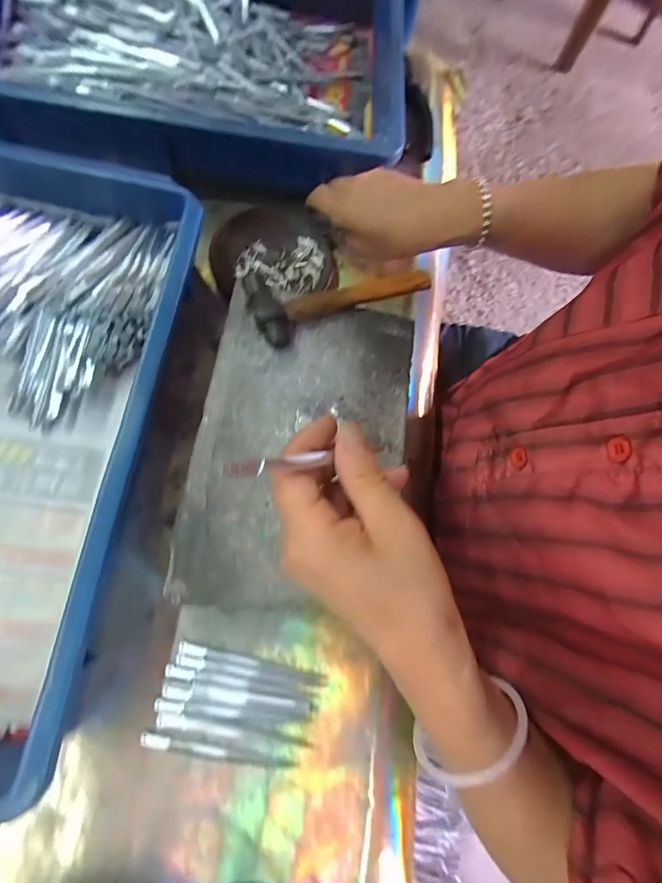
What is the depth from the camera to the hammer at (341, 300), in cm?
34.4
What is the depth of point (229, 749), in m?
0.288
